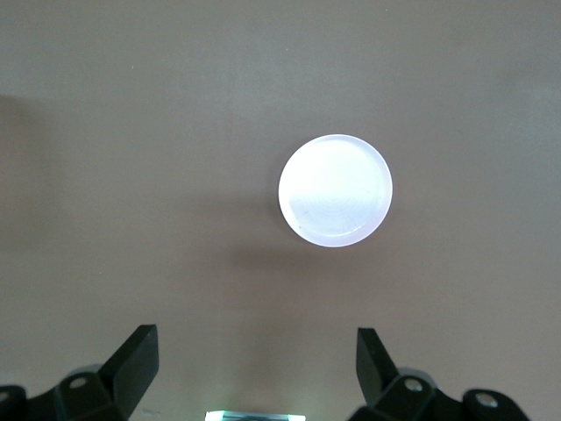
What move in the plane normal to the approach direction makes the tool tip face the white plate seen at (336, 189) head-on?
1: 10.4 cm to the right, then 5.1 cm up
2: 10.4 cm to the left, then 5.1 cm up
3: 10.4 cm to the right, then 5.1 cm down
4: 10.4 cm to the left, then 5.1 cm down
1

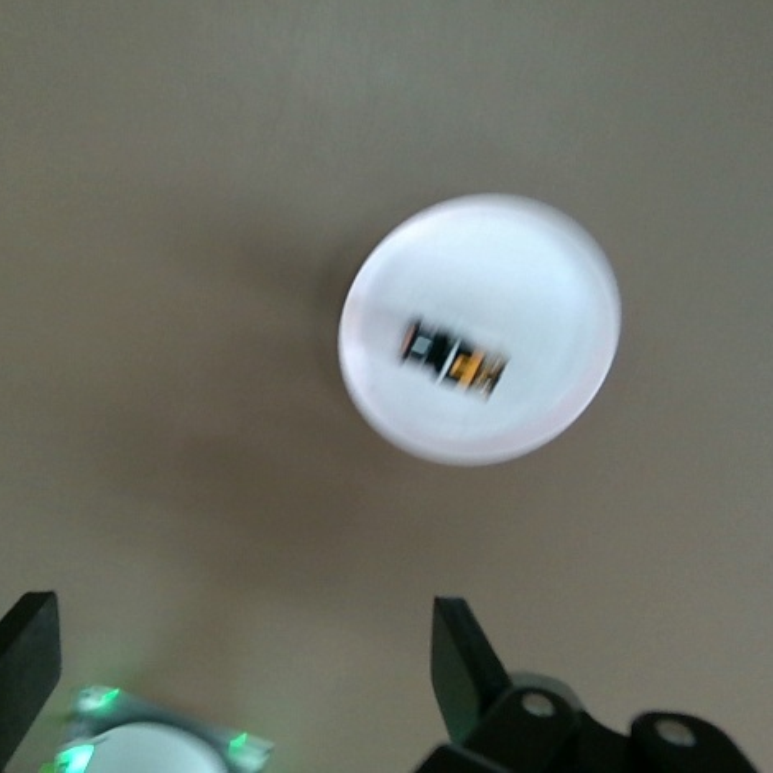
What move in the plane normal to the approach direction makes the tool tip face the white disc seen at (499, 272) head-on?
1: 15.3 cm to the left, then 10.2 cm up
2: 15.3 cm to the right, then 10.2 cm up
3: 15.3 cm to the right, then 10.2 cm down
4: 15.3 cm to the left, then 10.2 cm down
2

